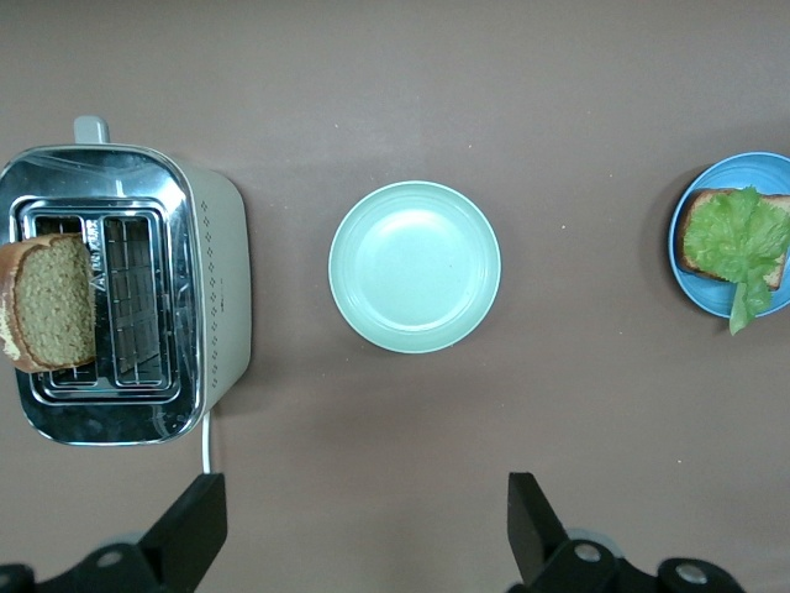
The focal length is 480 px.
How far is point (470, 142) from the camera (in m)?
0.559
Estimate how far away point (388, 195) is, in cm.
54.7
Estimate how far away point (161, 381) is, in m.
0.401
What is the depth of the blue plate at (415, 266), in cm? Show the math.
Actual size ≈ 19.9 cm
Opposite edges: (328, 267), (500, 267)
Size in the image = 500 − 328 = 172 px
Distance = focal length × actual size / size in the image = 480 × 19.9 / 172 = 55.5 cm
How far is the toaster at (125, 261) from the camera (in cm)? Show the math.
Actual size ≈ 24.7 cm
Opposite edges: (116, 143), (139, 444)
Size in the image = √((139 − 116)² + (444 − 143)²) = 302 px
Distance = focal length × actual size / size in the image = 480 × 24.7 / 302 = 39.3 cm
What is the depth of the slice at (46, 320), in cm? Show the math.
Actual size ≈ 10.2 cm
Opposite edges: (41, 236), (50, 369)
Size in the image = √((50 − 41)² + (369 − 236)²) = 133 px
Distance = focal length × actual size / size in the image = 480 × 10.2 / 133 = 36.8 cm
